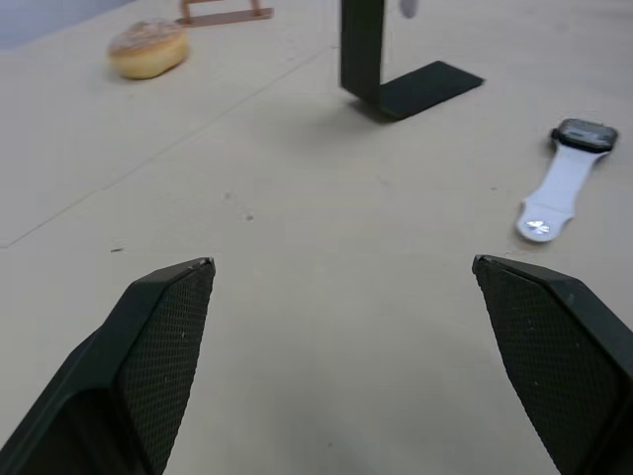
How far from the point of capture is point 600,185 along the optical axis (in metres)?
0.23

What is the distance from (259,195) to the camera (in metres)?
0.26

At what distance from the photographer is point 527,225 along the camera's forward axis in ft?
0.71

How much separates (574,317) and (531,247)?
158 mm

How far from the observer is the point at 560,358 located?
6.9 centimetres

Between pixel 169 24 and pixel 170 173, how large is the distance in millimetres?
250

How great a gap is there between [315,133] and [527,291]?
254mm

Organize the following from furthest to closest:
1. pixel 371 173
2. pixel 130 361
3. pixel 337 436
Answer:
pixel 371 173
pixel 337 436
pixel 130 361

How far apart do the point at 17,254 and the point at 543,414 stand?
0.975ft

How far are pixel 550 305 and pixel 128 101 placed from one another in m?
0.42

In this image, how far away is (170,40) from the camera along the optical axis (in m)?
0.41

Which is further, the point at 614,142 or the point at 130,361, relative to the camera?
the point at 614,142

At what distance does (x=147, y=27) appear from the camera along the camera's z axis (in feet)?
1.42

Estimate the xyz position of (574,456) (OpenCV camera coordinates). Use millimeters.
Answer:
(43, 37, 65)

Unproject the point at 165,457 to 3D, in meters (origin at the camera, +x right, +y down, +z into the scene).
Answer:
(-0.027, 0.039, 0.069)

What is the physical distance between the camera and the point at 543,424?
0.07m

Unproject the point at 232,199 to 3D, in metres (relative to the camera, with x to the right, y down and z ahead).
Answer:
(-0.056, -0.025, 0.265)

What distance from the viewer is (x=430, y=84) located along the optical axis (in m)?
0.34

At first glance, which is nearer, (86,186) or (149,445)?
(149,445)

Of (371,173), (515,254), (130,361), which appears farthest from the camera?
(371,173)

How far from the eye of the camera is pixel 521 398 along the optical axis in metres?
0.08

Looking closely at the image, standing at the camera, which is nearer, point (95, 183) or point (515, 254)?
point (515, 254)
